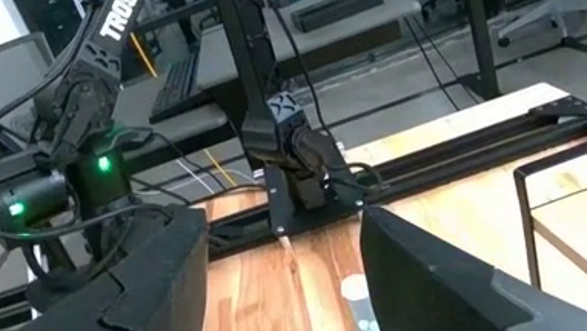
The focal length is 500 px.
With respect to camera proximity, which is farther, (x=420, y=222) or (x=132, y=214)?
(x=420, y=222)

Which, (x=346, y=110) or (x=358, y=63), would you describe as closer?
(x=346, y=110)

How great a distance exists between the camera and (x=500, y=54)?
10.487 feet

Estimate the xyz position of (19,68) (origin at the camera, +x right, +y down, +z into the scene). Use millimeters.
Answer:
(-1466, -516, 2503)

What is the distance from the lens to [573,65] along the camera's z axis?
108.56 inches

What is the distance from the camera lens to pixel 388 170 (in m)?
0.714

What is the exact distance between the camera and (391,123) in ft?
9.201

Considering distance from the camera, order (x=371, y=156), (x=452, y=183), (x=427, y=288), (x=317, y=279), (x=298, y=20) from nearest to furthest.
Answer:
(x=427, y=288)
(x=317, y=279)
(x=452, y=183)
(x=371, y=156)
(x=298, y=20)

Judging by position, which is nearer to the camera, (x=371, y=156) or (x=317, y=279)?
(x=317, y=279)

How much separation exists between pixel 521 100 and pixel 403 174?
0.247m

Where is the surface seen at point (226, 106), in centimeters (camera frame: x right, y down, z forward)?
(-13.6, -11.8, 99.5)

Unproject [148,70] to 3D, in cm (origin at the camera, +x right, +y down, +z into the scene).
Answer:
(-108.2, -70.9, 359.4)

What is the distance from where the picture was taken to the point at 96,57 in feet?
1.369

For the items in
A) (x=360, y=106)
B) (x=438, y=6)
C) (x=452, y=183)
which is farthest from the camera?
(x=438, y=6)

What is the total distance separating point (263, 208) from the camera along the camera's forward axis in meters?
0.716

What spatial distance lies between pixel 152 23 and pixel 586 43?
274.9cm

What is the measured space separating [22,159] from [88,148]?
55 millimetres

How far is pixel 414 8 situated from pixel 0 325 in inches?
35.26

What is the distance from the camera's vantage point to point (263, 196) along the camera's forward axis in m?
0.777

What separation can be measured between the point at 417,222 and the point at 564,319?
0.568 metres

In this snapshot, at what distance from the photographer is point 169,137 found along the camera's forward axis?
1.005 meters

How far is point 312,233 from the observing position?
66.1 cm

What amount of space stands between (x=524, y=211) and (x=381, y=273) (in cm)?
28.6
